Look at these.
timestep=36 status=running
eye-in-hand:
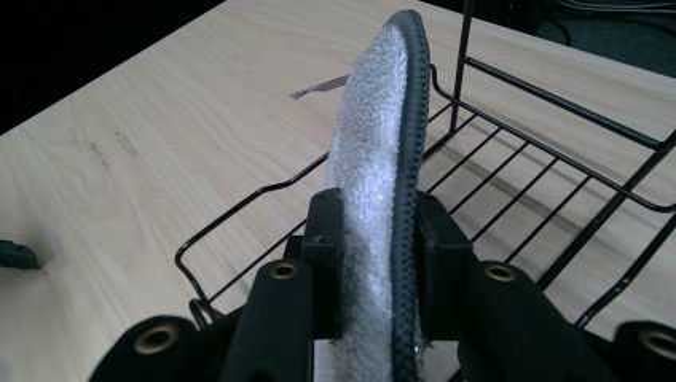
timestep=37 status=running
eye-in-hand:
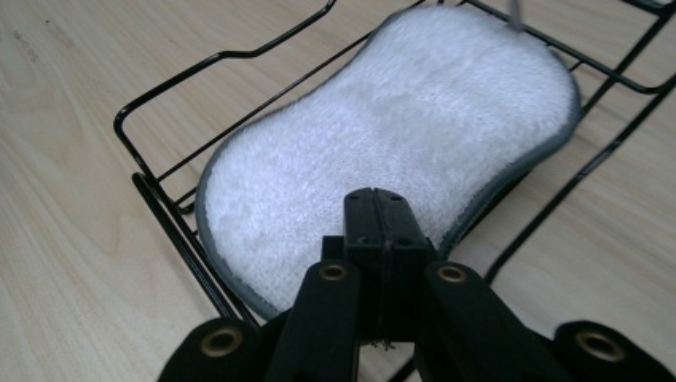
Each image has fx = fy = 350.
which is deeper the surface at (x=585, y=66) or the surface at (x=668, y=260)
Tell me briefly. It's the surface at (x=585, y=66).
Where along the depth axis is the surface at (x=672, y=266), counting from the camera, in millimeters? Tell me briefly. Estimated at 149 millimeters.
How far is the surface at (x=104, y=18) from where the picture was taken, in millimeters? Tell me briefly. Roughly 271 millimeters from the viewpoint.
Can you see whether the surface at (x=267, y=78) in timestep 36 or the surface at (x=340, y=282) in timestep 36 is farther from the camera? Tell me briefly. Probably the surface at (x=267, y=78) in timestep 36.
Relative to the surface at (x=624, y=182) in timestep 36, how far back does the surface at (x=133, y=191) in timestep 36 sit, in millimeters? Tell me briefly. Approximately 71 millimeters.
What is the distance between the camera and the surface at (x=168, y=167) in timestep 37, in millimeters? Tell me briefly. Depth: 198 millimeters.
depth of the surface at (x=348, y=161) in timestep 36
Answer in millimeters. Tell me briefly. That's 101 millimeters.
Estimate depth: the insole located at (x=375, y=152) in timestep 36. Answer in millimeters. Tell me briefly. Approximately 90 millimeters.
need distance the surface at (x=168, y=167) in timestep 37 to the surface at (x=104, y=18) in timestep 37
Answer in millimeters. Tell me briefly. Straight line: 168 millimeters.
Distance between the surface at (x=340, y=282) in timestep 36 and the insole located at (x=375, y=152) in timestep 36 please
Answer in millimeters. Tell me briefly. Roughly 34 millimeters.
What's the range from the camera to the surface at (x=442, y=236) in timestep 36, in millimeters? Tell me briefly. I'd estimate 76 millimeters.
